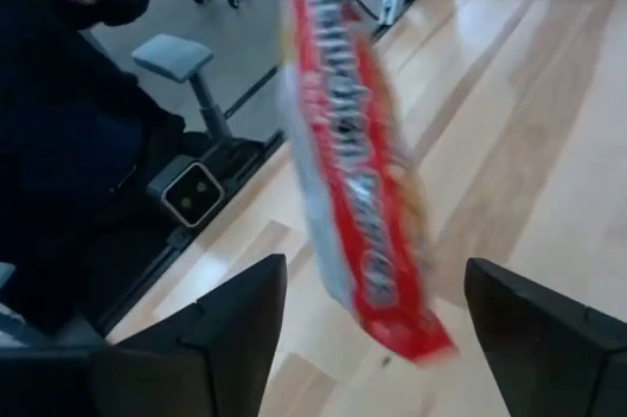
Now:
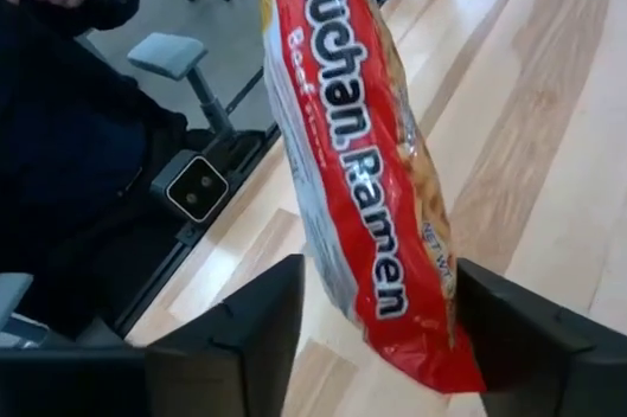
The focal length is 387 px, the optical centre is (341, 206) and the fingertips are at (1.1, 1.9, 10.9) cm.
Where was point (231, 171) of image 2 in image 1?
[228, 178]
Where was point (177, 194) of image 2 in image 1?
[172, 198]
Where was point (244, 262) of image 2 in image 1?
[234, 269]
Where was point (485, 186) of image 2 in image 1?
[474, 213]
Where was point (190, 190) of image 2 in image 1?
[185, 194]
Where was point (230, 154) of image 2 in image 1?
[228, 162]
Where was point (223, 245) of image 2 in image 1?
[213, 251]
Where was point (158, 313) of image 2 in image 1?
[142, 313]
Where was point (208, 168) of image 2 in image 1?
[204, 175]
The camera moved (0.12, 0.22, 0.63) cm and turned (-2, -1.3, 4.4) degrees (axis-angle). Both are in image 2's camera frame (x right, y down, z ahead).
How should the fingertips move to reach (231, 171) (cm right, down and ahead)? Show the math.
Same point in image 1: (228, 178)
Lens distortion: small
With the camera's turn undone = (228, 178) rotated by (2, 1.3, -4.4) degrees = (235, 173)
Disparity in x = 235 - 231 = 4 px, too small to triangulate
Estimated depth: about 34.3 cm
Right of the camera = (x - centre x) * depth / focal length = (231 - 341) * 34.3 / 387 = -9.7 cm
Down from the camera = (y - centre y) * depth / focal length = (171 - 206) * 34.3 / 387 = -3.1 cm
Offset = (right, down, depth) - fingertips = (-9.7, -3.1, 34.3) - (1.1, 1.9, 10.9) = (-10.8, -5.0, 23.4) cm
Would closing now pinch that exact spot? no
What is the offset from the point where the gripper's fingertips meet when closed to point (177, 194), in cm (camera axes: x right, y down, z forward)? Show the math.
Same point in image 1: (172, 198)
Lens distortion: small
With the camera's turn undone = (172, 198) rotated by (2, 1.3, -4.4) degrees = (182, 197)
Disparity in x = 182 - 177 = 5 px, too small to triangulate
Estimated depth: about 30.3 cm
Right of the camera = (x - centre x) * depth / focal length = (177 - 341) * 30.3 / 387 = -12.8 cm
Down from the camera = (y - centre y) * depth / focal length = (194 - 206) * 30.3 / 387 = -0.9 cm
Offset = (right, down, depth) - fingertips = (-12.8, -0.9, 30.3) - (1.1, 1.9, 10.9) = (-13.9, -2.8, 19.4) cm
Would closing now pinch that exact spot? no
